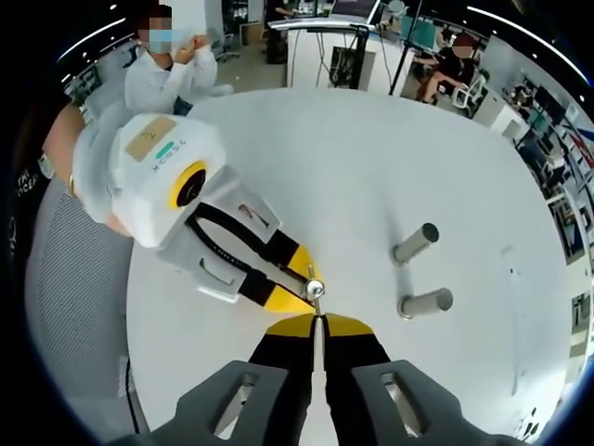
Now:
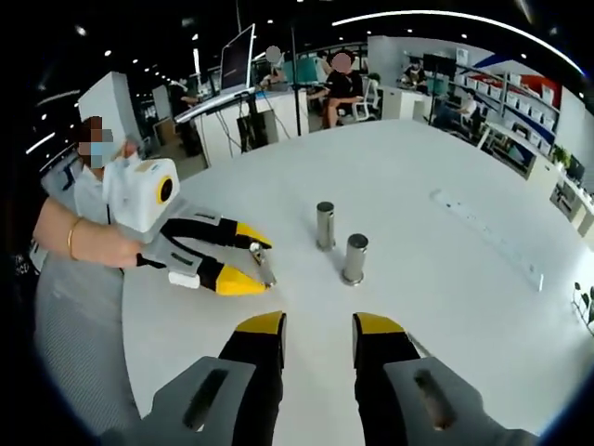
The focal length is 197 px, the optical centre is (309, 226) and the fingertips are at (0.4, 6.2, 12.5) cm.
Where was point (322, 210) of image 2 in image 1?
[426, 236]
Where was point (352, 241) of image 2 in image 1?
[440, 300]
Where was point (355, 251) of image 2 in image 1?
[435, 309]
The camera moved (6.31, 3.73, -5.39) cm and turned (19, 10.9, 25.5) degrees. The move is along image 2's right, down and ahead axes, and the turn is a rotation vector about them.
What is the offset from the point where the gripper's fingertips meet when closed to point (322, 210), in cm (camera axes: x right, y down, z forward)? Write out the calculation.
In image 1: (426, 236)
Lens distortion: too large to triangulate
Estimated depth: about 21.3 cm
Right of the camera = (x - centre x) * depth / focal length = (322 - 309) * 21.3 / 197 = 1.4 cm
Down from the camera = (y - centre y) * depth / focal length = (210 - 226) * 21.3 / 197 = -1.7 cm
From the fingertips = (right, down, depth) - fingertips = (1.4, -1.7, 21.3) - (0.4, 6.2, 12.5) = (1.0, -7.9, 8.8) cm
Would closing now pinch that exact spot? no
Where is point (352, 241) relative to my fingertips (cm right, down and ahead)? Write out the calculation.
In image 1: (440, 300)
Lens distortion: too large to triangulate
Estimated depth: about 17.9 cm
Right of the camera = (x - centre x) * depth / focal length = (352 - 309) * 17.9 / 197 = 3.9 cm
Down from the camera = (y - centre y) * depth / focal length = (241 - 226) * 17.9 / 197 = 1.4 cm
From the fingertips = (right, down, depth) - fingertips = (3.9, 1.4, 17.9) - (0.4, 6.2, 12.5) = (3.5, -4.8, 5.4) cm
Would closing now pinch that exact spot? no
